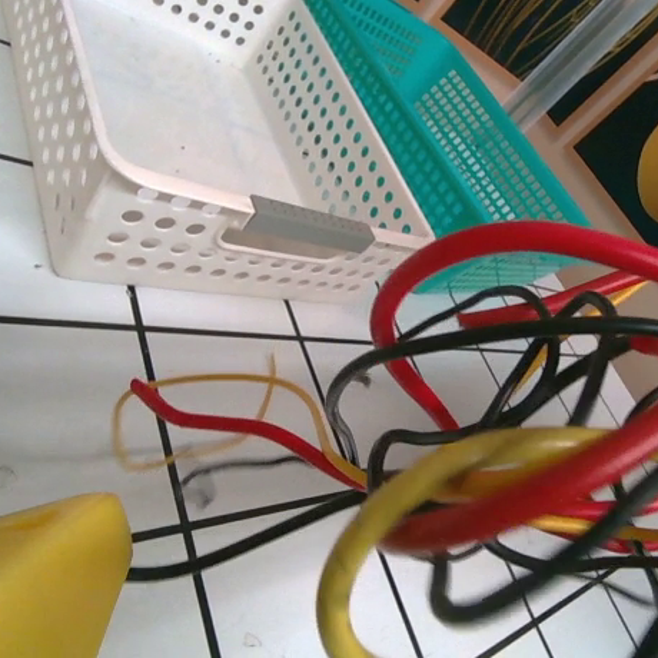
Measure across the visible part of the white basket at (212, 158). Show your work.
Real span ≈ 21.3 cm
Opposite edges: (29, 136), (378, 136)
Span in the image = 378 - 29 = 349 px
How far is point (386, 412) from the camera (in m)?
0.365
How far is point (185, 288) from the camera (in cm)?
30.6
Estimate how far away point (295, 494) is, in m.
0.280
